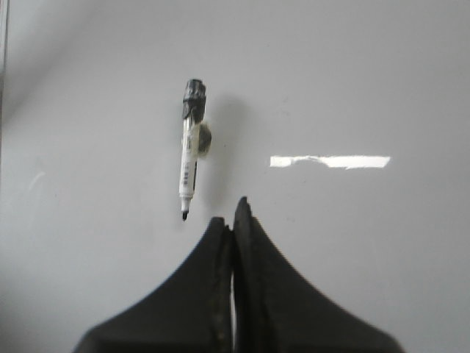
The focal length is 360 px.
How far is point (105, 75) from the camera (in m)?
0.376
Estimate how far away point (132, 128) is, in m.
0.371
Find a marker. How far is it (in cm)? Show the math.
Location: (194, 95)
Edge pixels: (188, 213), (195, 79)
Size in the image = √((195 - 188)² + (213 - 79)²) = 134 px
True size ≈ 12.8 cm
Depth = focal length × true size / size in the image = 360 × 12.8 / 134 = 34.4 cm
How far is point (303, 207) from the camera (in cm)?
35.8
